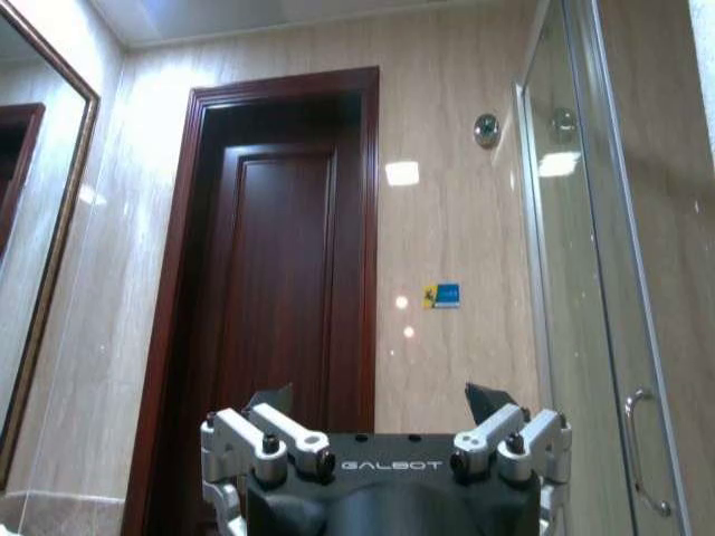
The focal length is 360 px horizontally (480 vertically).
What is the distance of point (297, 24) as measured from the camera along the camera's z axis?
61.13 inches

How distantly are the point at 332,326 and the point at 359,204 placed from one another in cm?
36.5

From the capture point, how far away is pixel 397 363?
1.147 metres

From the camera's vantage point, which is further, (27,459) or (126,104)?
(126,104)

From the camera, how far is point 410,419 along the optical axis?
3.600 ft

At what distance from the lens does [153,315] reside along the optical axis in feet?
4.325

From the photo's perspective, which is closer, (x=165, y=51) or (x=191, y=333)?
(x=191, y=333)

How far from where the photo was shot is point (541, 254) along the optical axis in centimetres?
113.3

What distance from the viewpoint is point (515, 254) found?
1.183m

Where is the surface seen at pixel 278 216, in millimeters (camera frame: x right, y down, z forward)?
(-323, -164, 1449)

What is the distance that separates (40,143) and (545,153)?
6.608 ft

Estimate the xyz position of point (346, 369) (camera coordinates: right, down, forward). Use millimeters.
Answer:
(-45, 253, 1255)

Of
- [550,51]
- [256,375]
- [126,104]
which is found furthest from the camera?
[126,104]

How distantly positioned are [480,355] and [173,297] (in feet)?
3.483

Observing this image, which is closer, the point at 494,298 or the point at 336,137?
the point at 494,298

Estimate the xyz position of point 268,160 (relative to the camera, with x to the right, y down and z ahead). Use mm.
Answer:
(-380, -346, 1519)

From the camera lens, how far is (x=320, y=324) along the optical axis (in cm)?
131.4

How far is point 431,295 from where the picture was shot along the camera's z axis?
1188 millimetres

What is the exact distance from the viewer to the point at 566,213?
101.3cm

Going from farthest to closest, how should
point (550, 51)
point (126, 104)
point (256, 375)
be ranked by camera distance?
point (126, 104)
point (256, 375)
point (550, 51)

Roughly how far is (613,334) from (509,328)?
0.414 m

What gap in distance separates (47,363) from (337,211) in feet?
3.682

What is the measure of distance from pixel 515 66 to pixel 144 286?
4.988ft
